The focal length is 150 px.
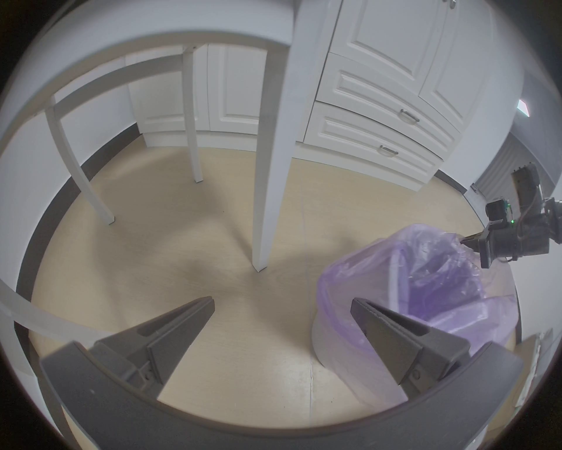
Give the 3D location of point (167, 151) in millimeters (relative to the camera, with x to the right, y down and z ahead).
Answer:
(-535, -354, 574)

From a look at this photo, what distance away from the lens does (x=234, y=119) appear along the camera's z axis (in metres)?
0.517

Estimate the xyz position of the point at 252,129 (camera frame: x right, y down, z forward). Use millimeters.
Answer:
(-113, -396, 555)

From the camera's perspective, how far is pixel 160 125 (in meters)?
0.496

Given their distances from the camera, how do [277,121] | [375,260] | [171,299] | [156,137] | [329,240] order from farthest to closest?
[156,137] > [329,240] > [171,299] > [375,260] > [277,121]

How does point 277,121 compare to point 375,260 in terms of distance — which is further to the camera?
point 375,260

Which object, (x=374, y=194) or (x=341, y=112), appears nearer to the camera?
(x=341, y=112)

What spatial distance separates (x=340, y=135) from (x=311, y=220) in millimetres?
409

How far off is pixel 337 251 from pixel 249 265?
0.773 ft

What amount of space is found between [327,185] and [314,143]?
20.1 cm

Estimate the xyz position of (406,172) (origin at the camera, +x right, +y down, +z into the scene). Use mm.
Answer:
(677, -288, 641)

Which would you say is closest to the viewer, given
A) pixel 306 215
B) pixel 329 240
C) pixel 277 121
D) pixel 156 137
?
pixel 277 121

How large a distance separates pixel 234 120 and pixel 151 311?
26.51 inches

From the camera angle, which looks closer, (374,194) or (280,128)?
(280,128)

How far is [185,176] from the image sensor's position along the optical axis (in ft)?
1.586

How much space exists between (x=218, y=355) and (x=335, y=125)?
78.6cm

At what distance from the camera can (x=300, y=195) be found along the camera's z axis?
51.1 cm

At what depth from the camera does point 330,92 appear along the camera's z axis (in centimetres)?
41.5

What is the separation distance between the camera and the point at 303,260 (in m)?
0.367

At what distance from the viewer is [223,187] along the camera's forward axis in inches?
18.72

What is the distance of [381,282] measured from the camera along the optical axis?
0.108 meters

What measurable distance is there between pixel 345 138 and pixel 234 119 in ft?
1.530

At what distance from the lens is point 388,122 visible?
1.515 ft
